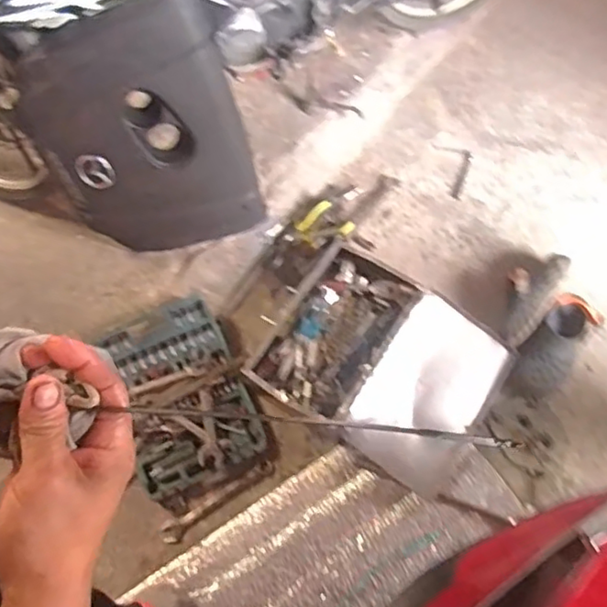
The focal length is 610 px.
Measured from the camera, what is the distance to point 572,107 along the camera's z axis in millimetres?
1718

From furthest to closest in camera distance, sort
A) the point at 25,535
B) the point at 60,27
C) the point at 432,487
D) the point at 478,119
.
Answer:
the point at 478,119 → the point at 432,487 → the point at 60,27 → the point at 25,535

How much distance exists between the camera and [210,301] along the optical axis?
1489mm

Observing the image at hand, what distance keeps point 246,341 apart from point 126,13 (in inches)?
28.66

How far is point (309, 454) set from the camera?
4.355 feet

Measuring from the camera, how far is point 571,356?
4.391 feet

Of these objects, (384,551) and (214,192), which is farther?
(214,192)

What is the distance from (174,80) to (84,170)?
10.76 inches

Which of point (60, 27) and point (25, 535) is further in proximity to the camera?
point (60, 27)

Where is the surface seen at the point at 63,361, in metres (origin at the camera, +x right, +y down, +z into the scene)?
(-0.139, 0.034, 0.355)

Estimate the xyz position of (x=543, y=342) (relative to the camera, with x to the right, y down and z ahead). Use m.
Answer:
(0.530, 0.086, 1.351)

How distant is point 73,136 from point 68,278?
1.227 ft

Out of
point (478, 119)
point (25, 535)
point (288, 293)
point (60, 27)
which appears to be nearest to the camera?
point (25, 535)

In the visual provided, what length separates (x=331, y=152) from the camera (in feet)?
5.438

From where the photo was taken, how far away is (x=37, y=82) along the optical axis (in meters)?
1.177

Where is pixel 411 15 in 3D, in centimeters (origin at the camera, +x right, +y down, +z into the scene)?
(27.9, -74.6, 158.0)

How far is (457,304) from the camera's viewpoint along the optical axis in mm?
1452

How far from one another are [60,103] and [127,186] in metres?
0.224

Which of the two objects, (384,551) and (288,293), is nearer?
(384,551)

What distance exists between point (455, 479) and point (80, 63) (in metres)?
1.119

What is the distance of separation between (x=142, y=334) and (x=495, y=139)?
1.080m

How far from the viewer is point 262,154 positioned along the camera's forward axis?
64.48 inches

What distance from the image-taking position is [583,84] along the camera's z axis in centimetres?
178.0
